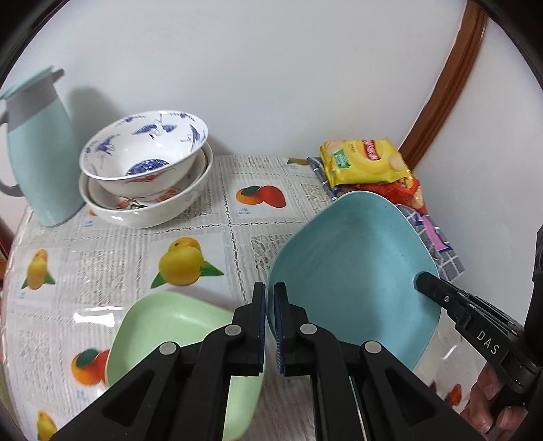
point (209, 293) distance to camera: 8.8 in
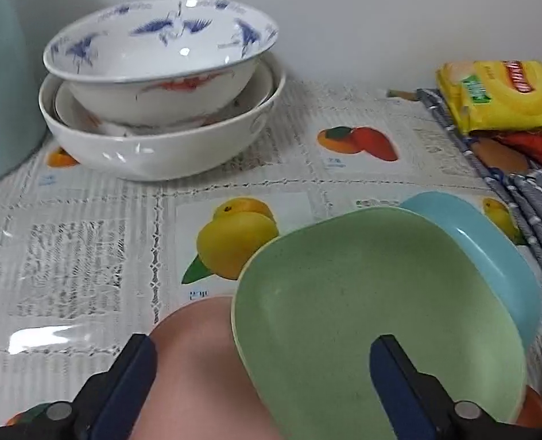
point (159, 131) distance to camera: 8.7 in
